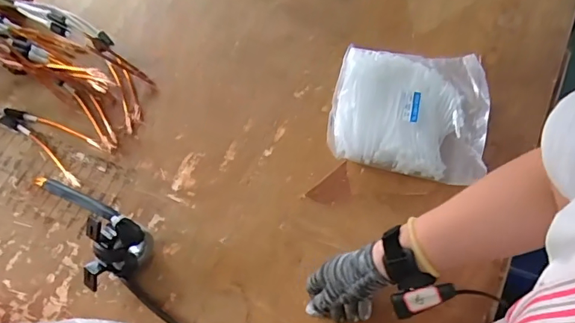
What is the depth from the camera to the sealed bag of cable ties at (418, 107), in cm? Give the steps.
Edges: (328, 116), (489, 116)
True span across the line of sight ≈ 24.8 cm
Span in the image = 489 − 328 = 161 px
Focal length ≈ 460 px
Depth = focal length × true span ÷ span in the image = 460 × 24.8 ÷ 161 = 70.9 cm
